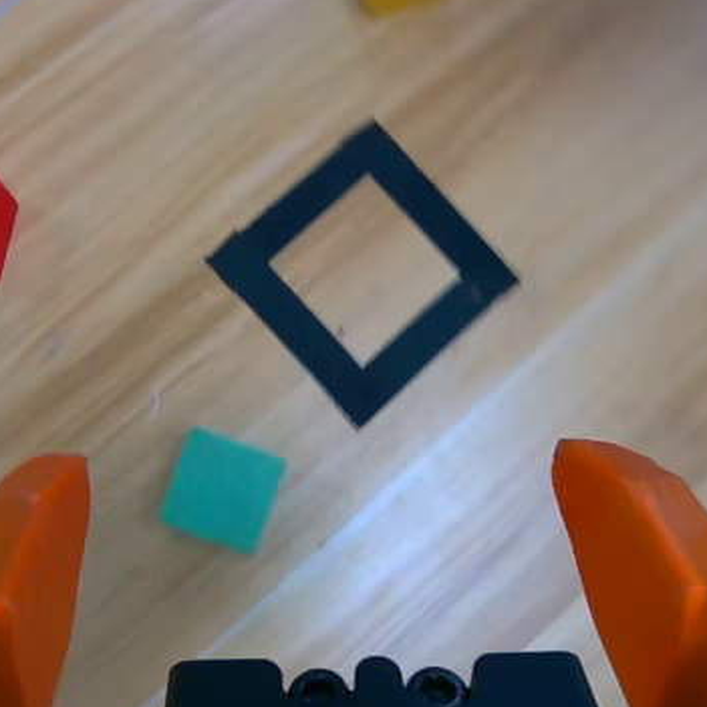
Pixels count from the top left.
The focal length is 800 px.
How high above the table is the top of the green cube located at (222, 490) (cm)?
4.1
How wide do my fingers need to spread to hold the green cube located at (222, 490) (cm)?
3.9
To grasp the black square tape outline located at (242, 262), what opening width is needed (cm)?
9.9
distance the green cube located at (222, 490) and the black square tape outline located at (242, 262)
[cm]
11.1
